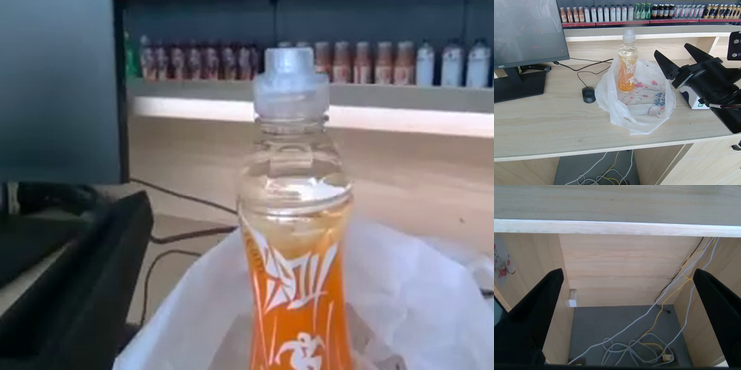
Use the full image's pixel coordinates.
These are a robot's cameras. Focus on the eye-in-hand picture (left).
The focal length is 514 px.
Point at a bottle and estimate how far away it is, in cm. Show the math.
Pixel: (295, 316)
Endpoints: (245, 241), (345, 239)
Apparent size = √((345 − 245)² + (241 − 239)²) = 100 px
True size ≈ 5.6 cm
Distance from the camera = focal length × true size / apparent size = 514 × 5.6 / 100 = 28.8 cm
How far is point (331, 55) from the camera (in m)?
1.82
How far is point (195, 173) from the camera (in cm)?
64.3
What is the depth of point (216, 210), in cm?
63.9
